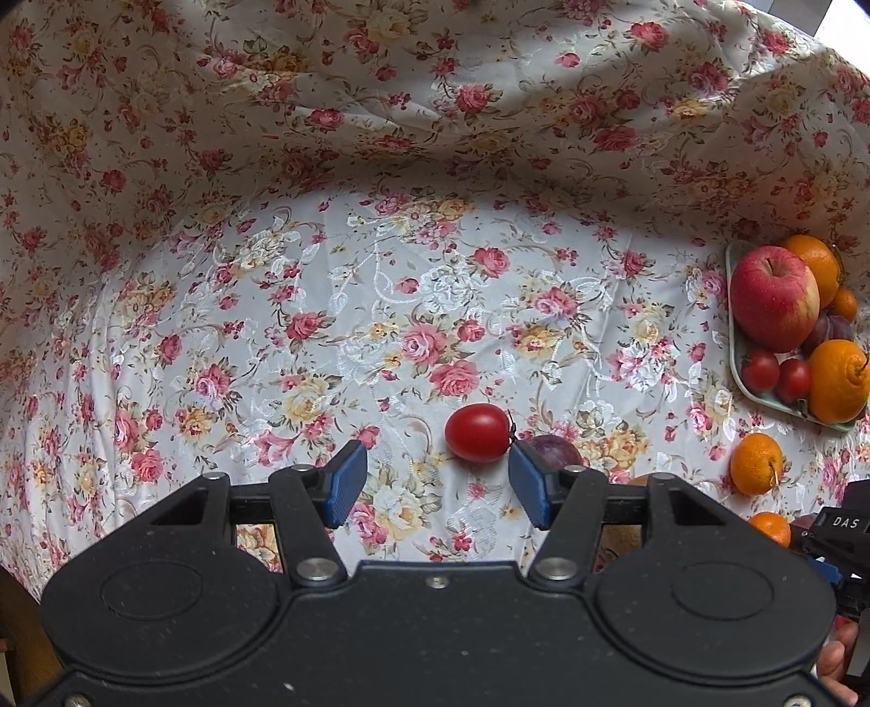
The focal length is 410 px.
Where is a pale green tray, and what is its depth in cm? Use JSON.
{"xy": [738, 345], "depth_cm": 24.9}
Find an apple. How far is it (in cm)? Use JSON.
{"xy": [771, 290], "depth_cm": 20.3}
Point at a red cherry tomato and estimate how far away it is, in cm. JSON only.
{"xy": [476, 430], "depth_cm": 21.6}
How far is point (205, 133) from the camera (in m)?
0.266
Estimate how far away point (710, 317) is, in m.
0.262
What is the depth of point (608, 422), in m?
0.240
